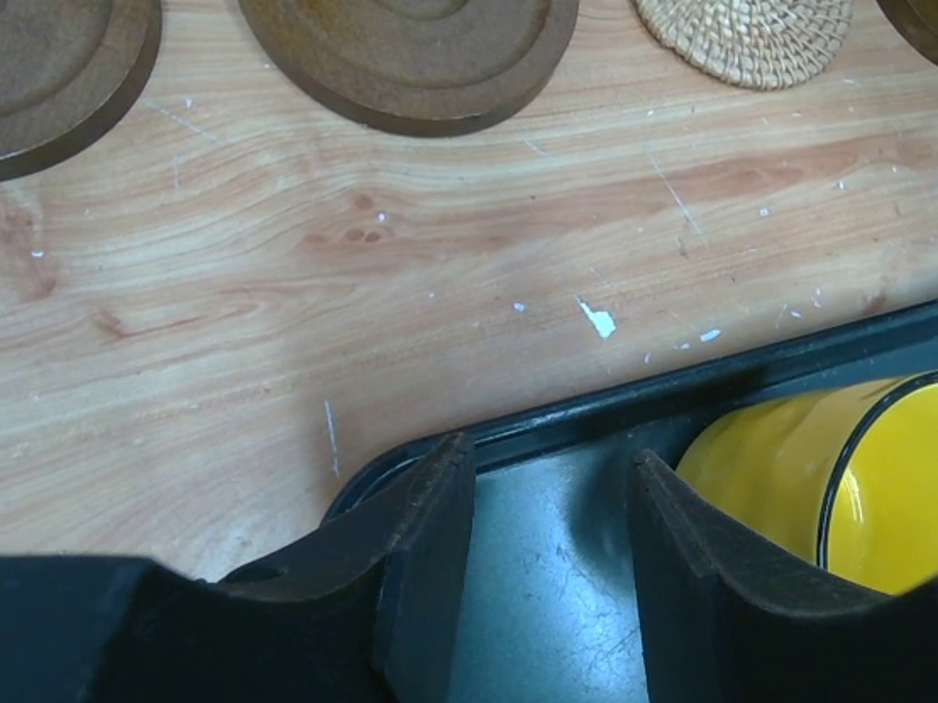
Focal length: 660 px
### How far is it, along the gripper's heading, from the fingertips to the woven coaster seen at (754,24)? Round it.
18 centimetres

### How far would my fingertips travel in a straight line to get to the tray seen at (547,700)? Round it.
10 centimetres

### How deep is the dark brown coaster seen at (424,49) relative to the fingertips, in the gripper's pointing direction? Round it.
13 centimetres

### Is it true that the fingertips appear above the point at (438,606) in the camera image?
Yes

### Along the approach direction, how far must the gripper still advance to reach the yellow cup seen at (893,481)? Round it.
3 centimetres

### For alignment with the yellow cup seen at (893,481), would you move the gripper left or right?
Right

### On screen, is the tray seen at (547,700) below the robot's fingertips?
Yes

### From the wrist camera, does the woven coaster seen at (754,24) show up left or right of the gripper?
Right

